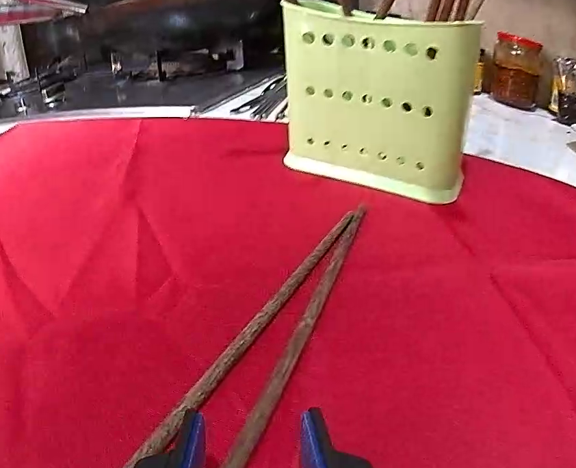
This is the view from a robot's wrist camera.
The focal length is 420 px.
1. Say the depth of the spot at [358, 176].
31.8 cm.
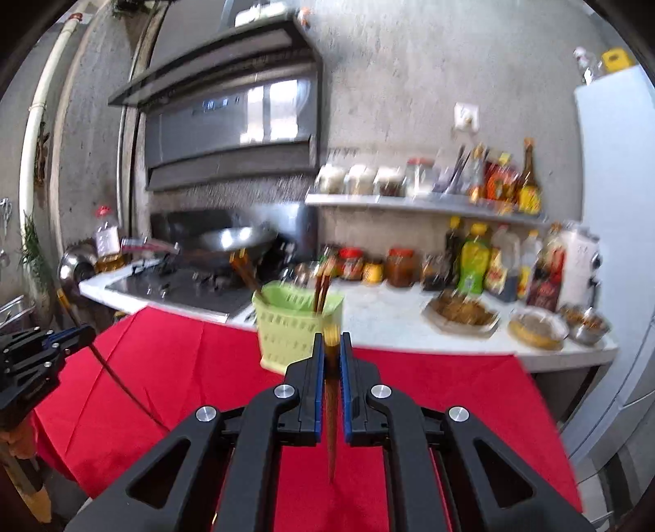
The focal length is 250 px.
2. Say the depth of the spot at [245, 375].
41.1 cm.
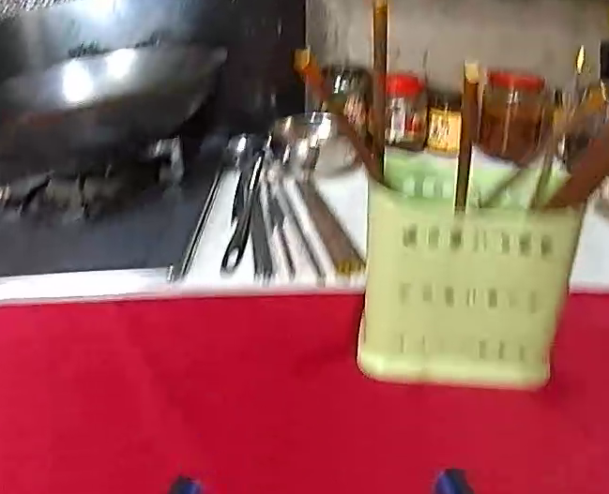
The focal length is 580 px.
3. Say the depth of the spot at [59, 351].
42.6 cm.
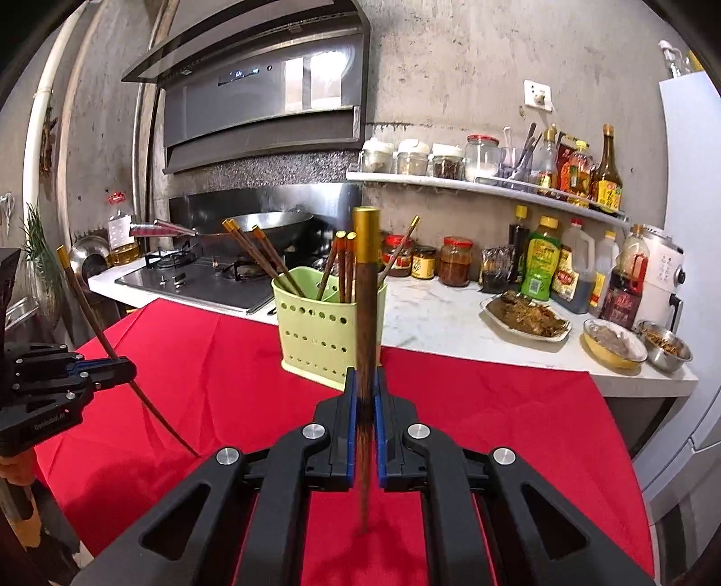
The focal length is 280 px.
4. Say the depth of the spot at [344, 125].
69.0 cm.
